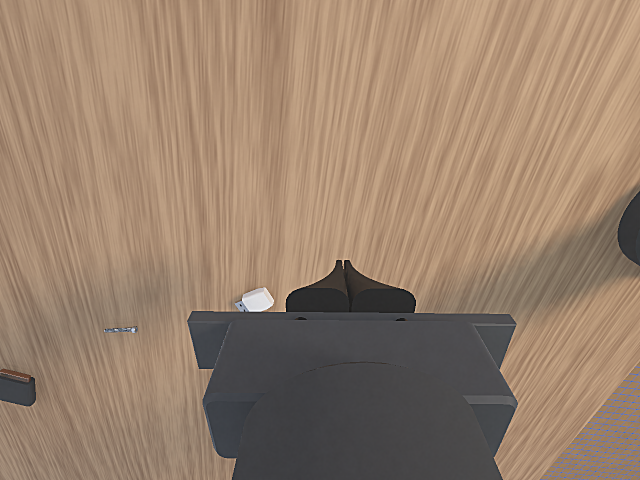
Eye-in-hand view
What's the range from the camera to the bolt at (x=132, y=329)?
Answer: About 304 mm
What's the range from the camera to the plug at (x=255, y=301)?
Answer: About 280 mm
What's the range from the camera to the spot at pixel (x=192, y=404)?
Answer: About 361 mm
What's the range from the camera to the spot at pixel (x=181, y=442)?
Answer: About 395 mm
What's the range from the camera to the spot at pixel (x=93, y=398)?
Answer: About 361 mm
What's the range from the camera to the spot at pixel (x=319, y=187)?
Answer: About 241 mm
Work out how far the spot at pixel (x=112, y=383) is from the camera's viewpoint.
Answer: About 348 mm
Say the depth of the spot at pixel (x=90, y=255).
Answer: About 274 mm
